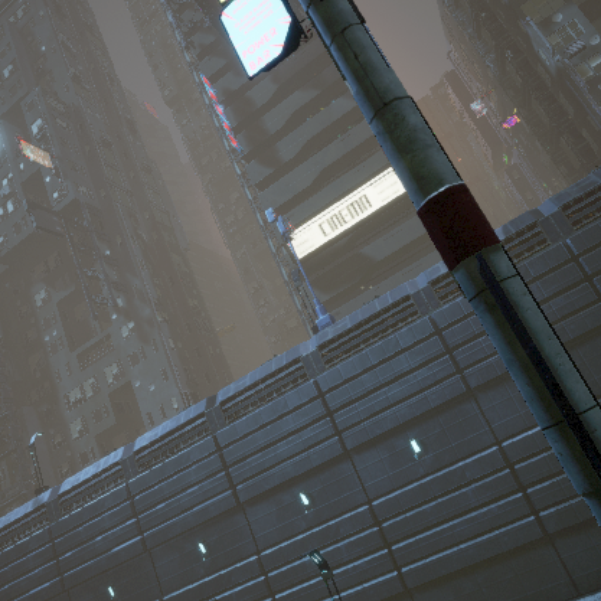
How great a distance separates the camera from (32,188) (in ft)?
176

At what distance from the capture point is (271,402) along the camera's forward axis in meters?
21.8

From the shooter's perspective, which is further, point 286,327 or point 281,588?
point 286,327

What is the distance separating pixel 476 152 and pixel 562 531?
212 ft

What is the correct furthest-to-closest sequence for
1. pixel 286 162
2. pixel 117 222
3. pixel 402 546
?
pixel 117 222 > pixel 286 162 > pixel 402 546

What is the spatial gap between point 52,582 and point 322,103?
3772 centimetres

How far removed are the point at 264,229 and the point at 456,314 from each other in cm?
2726

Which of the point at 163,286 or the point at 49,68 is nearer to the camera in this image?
the point at 163,286

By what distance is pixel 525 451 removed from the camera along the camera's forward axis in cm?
1636

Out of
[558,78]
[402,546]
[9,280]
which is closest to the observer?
[402,546]

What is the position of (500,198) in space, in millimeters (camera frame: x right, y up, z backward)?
(31989, 16002, -71495)

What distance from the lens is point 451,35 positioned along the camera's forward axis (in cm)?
4930

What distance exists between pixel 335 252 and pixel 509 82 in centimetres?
2006

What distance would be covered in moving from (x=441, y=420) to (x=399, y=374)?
259cm

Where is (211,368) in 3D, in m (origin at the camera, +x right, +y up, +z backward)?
(-8.97, -7.24, -48.76)

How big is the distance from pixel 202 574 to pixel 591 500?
21425mm

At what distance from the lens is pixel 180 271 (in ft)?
179

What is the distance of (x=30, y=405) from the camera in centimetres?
5025

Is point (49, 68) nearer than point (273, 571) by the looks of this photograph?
No

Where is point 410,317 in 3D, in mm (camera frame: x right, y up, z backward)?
(4943, -822, -20050)

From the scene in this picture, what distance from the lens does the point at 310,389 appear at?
21.0 m

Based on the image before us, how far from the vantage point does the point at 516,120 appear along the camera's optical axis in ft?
143

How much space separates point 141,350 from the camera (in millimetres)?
45252
